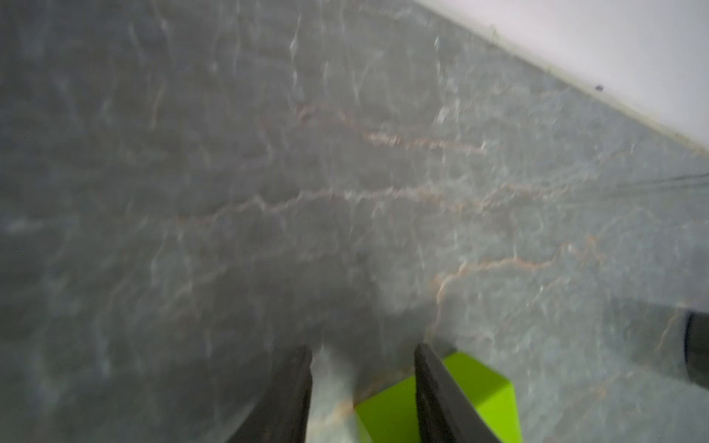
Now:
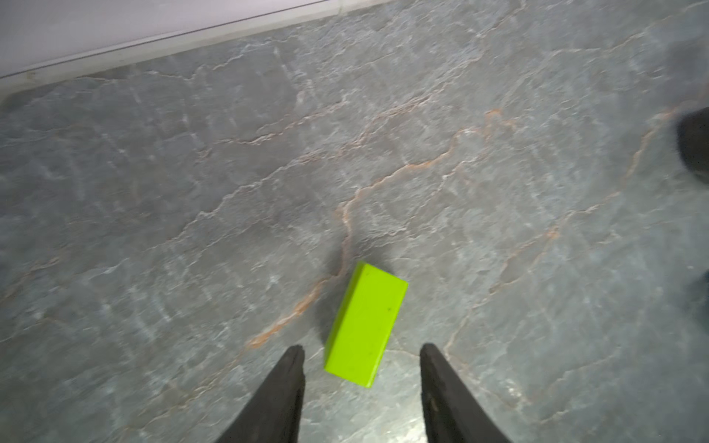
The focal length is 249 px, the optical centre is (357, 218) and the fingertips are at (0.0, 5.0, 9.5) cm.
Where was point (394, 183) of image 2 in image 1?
[498, 274]
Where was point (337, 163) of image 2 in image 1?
[453, 219]
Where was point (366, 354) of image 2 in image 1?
out of view
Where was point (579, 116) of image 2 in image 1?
[640, 278]
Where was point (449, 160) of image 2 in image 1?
[550, 271]
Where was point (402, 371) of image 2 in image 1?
out of view
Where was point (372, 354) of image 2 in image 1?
out of view
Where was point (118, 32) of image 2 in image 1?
out of view
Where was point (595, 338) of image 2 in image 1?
out of view
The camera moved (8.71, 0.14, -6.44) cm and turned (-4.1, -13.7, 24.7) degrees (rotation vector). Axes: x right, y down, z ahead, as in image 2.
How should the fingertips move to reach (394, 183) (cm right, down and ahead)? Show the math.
Match in image 1: (498, 274)
Lens distortion: small
With the camera's turn undone = (498, 274) rotated by (4.1, 13.7, -24.7) degrees = (598, 175)
Parallax in x = 598 - 394 = 204 px
Pixels from centre = 598 - 357 = 241 px
Depth = (focal length × move right - pixels from centre × move ahead) / parallax = (249 × 8.71 - 241 × (-6.44)) / 204 = (2168.79 - (-1552.04)) / 204 = 3720.83 / 204 = 18.2 cm
Right of the camera ≈ 2.7 cm
Down from the camera ≈ -2.4 cm
From the fingertips = (right, down, depth) - fingertips = (2.7, -2.4, 18.2) - (0.0, 5.0, 9.5) = (2.7, -7.4, 8.7) cm
Between the fingers? no
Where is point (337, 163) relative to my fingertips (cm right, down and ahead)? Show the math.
Match in image 1: (453, 219)
Lens distortion: small
With the camera's turn undone = (453, 219) rotated by (4.1, 13.7, -24.7) degrees = (515, 141)
Parallax in x = 515 - 337 = 178 px
Pixels from centre = 515 - 357 = 158 px
Depth = (focal length × move right - pixels from centre × move ahead) / parallax = (249 × 8.71 - 158 × (-6.44)) / 178 = (2168.79 - (-1017.52)) / 178 = 3186.31 / 178 = 17.9 cm
Right of the camera ≈ -1.4 cm
Down from the camera ≈ -3.7 cm
From the fingertips = (right, down, depth) - fingertips = (-1.4, -3.7, 17.9) - (0.0, 5.0, 9.5) = (-1.4, -8.7, 8.4) cm
Between the fingers? no
